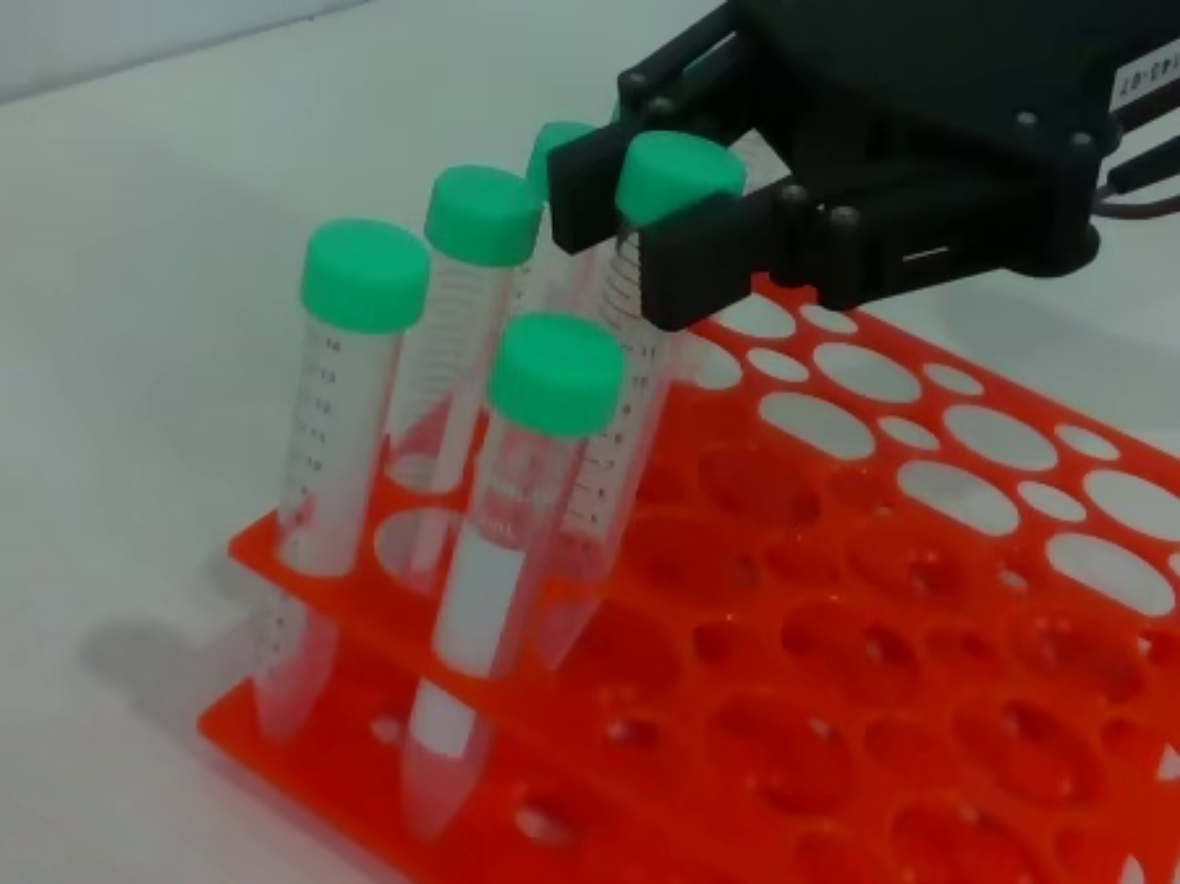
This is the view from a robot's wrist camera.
Measured from the camera's view, what's the offset of the test tube at [558, 377] from the round green screw cap at [364, 265] in left/right, up/down and forward/back? Give it in mm. Use signs: + is right and up and forward.
[30, -18, -9]
Estimate the width of the round green screw cap at [364, 265]: is it below 30mm? True or false?
true
